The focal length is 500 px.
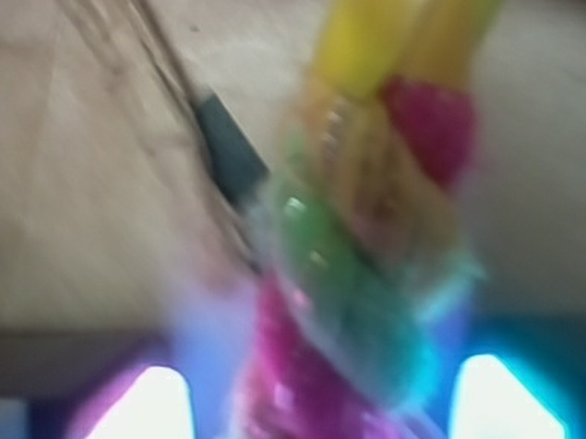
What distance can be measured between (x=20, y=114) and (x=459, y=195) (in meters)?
0.065

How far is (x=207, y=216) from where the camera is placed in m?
0.071

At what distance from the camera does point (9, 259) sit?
2.96 inches

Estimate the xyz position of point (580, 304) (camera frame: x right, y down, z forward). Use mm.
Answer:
(40, 12, 68)

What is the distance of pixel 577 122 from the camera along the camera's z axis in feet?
0.216

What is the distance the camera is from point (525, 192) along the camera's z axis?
67 millimetres

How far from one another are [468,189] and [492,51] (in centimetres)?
1.9

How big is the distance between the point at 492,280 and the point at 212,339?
0.134 ft

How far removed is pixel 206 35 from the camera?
0.067 m

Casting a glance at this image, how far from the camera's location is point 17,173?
2.87 inches

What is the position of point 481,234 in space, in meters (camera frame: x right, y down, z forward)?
(0.026, 0.002, 0.069)

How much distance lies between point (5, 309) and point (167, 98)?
0.042m

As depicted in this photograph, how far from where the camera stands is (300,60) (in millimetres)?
67

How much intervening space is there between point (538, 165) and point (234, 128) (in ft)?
0.139

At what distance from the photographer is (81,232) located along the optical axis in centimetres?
7.3

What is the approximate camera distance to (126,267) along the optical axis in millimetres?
73

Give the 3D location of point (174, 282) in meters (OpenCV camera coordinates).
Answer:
(-0.017, 0.009, 0.073)
